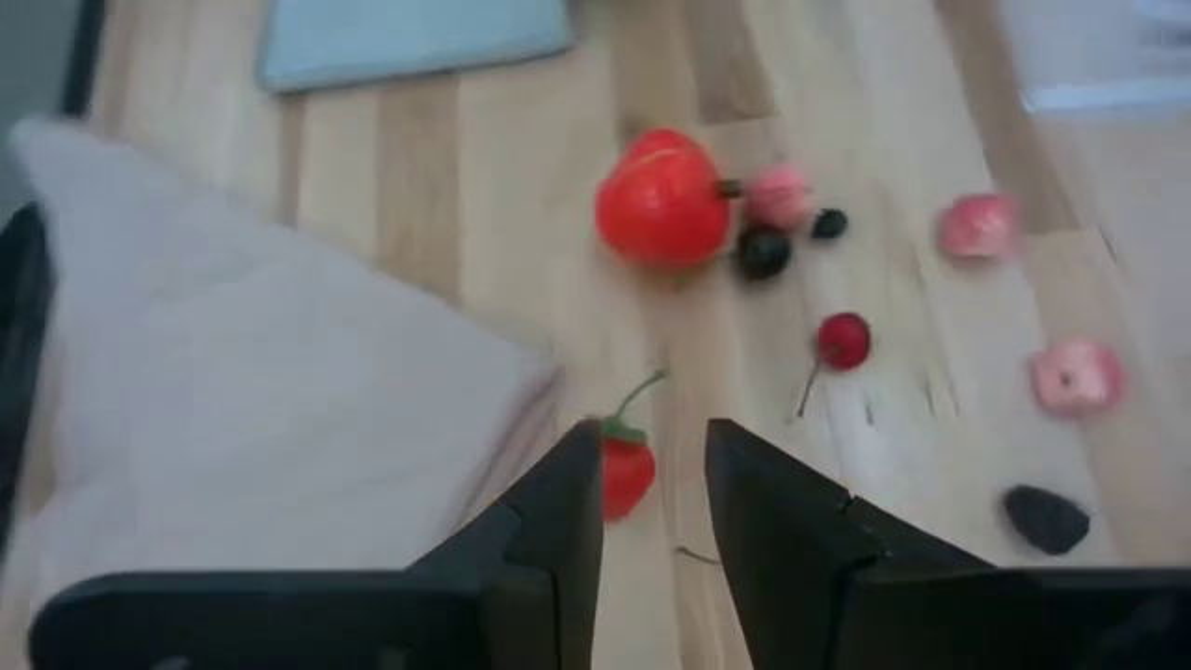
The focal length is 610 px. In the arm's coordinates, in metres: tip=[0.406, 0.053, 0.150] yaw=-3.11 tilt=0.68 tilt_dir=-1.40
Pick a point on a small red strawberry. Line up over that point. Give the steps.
Small red strawberry: at (624, 471)
Where the gripper would land: (666, 494)
Offset right in the image ≈ -0.016 m
Offset up in the image ≈ 0.007 m
Image right, in the arm's axes = (cos(yaw), sin(yaw)) = (cos(-3.11), sin(-3.11)) = (-1.000, -0.032)
Image up, in the arm's axes = (-sin(yaw), cos(yaw)) = (0.032, -1.000)
Move = offset right × image right + offset up × image up = -0.016 × (-1.000, -0.032) + 0.007 × (0.032, -1.000) = (0.016, -0.006) m
Goal = tip + move = (0.406, 0.053) + (0.016, -0.006) = (0.422, 0.047) m
Length of the move = √(0.016² + (-0.006)²) = 0.017 m
Lined up to begin with (within 0.02 m)? 0.017 < 0.02, so yes
